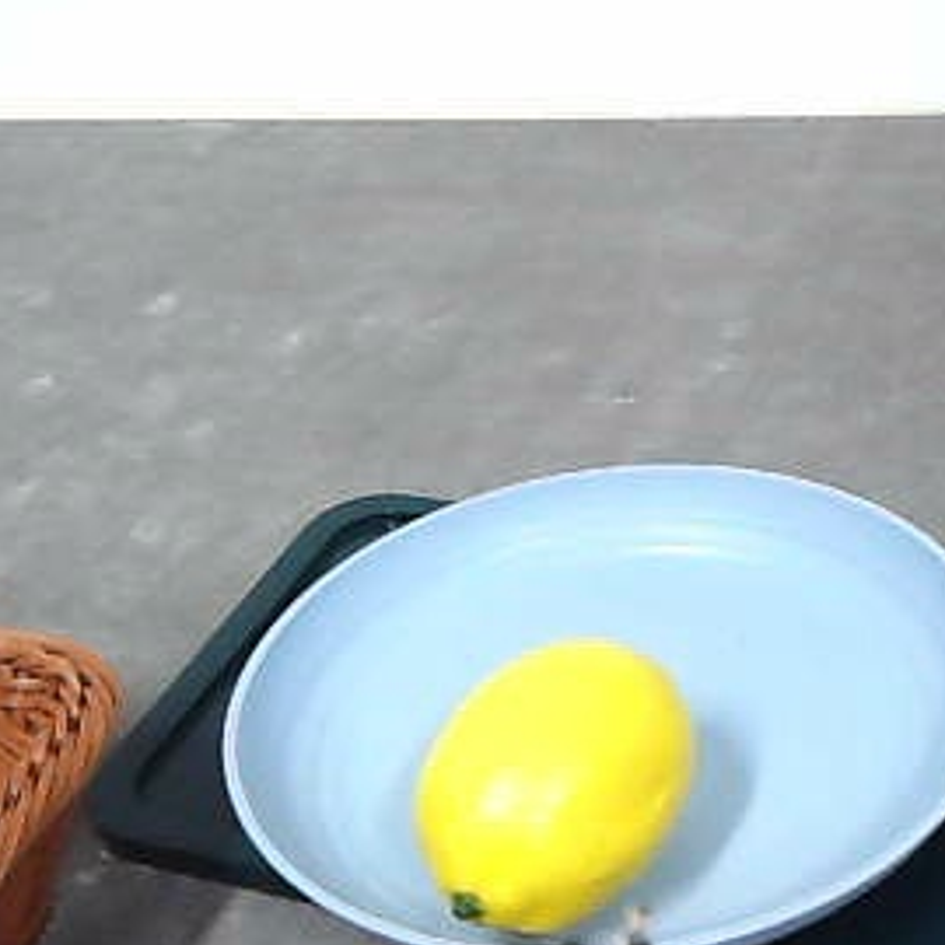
Which side of the image would the light-blue plate near (831, 649) move toward on its way to the lemon, the left or the right?
[1] right [2] left
=> [2] left
Quick check: is the lemon narrow enough for fingers that open to 9 centimetres?
[1] Yes [2] No
=> [1] Yes
